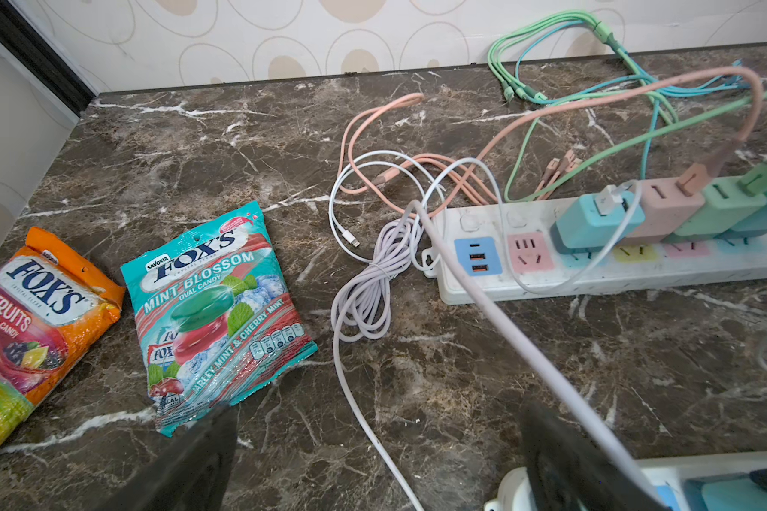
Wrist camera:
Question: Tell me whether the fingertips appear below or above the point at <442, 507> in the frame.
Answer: above

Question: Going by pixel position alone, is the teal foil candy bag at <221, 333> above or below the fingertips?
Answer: above

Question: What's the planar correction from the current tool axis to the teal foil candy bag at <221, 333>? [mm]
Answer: left by 117 millimetres and down by 61 millimetres

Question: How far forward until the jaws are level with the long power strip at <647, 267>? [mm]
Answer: 137 millimetres

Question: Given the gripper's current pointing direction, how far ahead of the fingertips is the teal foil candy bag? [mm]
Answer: 114 millimetres

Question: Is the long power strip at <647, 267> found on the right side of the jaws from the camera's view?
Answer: yes

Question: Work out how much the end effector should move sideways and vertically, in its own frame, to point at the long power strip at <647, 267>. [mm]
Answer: right by 218 millimetres and down by 21 millimetres

